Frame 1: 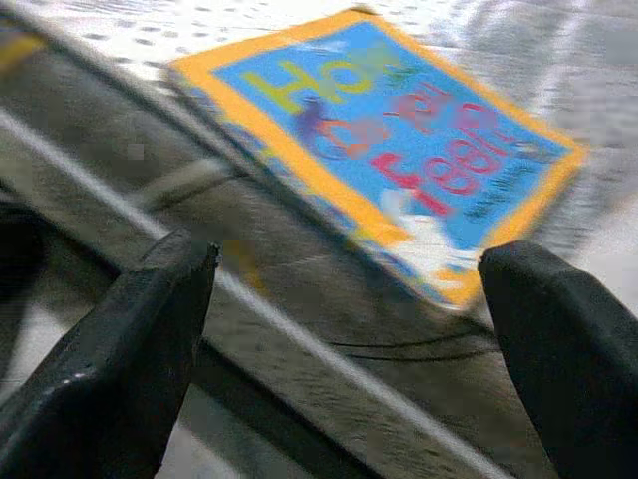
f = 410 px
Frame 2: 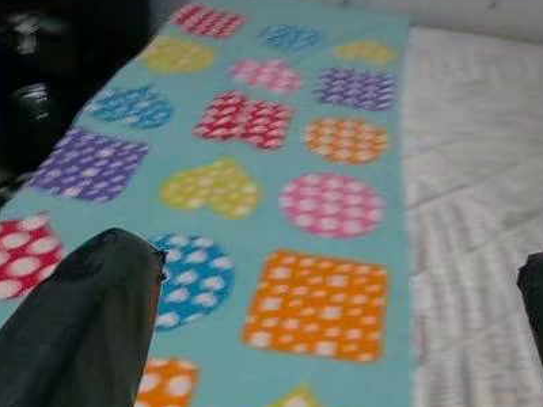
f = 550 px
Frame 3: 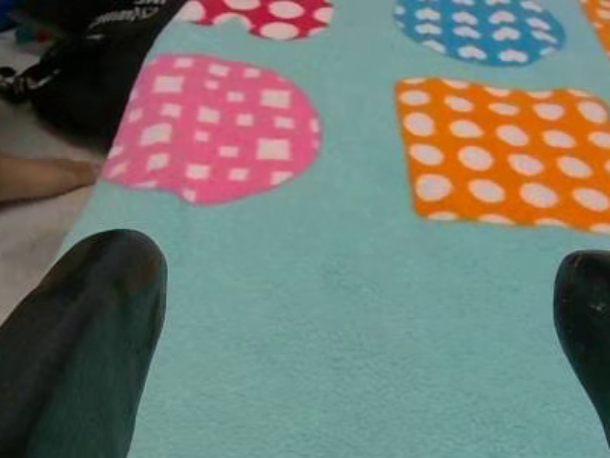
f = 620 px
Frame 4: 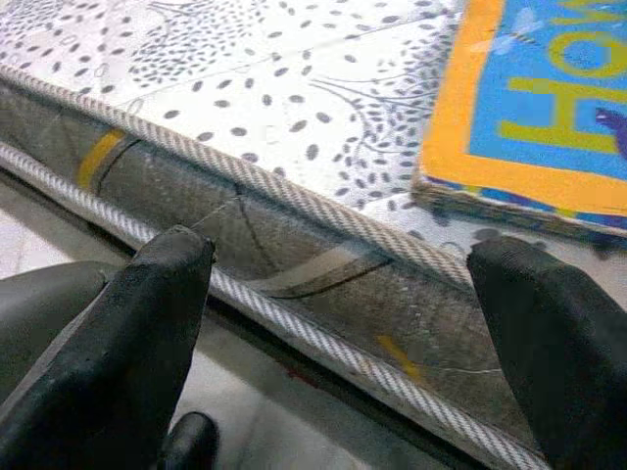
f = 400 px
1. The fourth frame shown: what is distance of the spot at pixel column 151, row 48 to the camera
The range from the camera to the spot at pixel column 151, row 48 is 24.0 centimetres.
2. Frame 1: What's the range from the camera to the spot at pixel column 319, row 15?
The distance between the lens and the spot at pixel column 319, row 15 is 28.2 centimetres.
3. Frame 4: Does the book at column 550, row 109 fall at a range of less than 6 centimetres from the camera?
Nope
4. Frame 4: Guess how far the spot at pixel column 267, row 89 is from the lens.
The depth of the spot at pixel column 267, row 89 is 20.2 centimetres.
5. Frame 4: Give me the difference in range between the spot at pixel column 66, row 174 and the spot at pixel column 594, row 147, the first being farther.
The camera's distance to the spot at pixel column 66, row 174 is greater than its distance to the spot at pixel column 594, row 147 by 11.6 centimetres.
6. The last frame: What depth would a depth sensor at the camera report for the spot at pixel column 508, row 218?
The distance from the camera to the spot at pixel column 508, row 218 comes out to 14.4 centimetres.
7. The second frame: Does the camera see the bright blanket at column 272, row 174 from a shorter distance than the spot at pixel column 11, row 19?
Yep
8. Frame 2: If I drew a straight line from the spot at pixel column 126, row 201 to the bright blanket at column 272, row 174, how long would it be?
Straight-line distance, the spot at pixel column 126, row 201 to the bright blanket at column 272, row 174: 19.0 centimetres.
